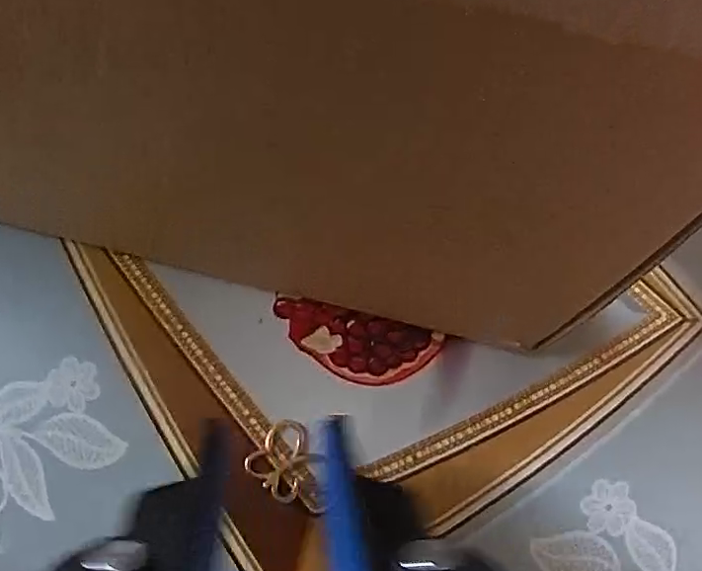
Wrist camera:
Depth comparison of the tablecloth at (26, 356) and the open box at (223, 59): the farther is the tablecloth.
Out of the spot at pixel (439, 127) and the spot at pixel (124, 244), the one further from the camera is the spot at pixel (124, 244).
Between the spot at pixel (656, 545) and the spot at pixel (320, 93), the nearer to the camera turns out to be the spot at pixel (320, 93).
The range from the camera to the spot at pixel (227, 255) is 13 centimetres.
